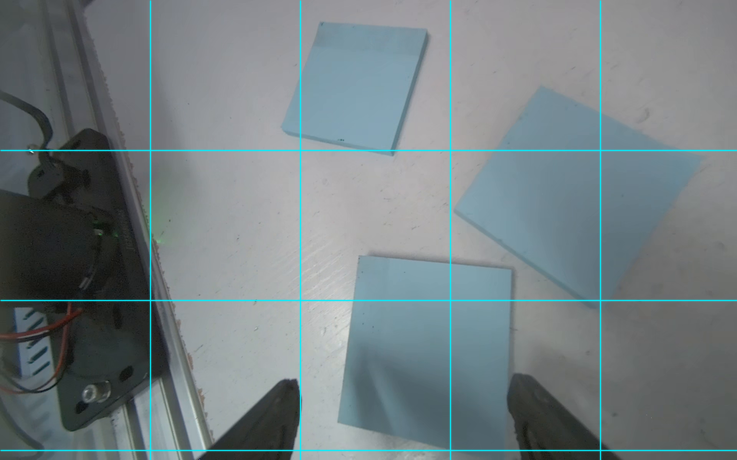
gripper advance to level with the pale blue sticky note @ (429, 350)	0.028 m
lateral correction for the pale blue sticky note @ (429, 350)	right
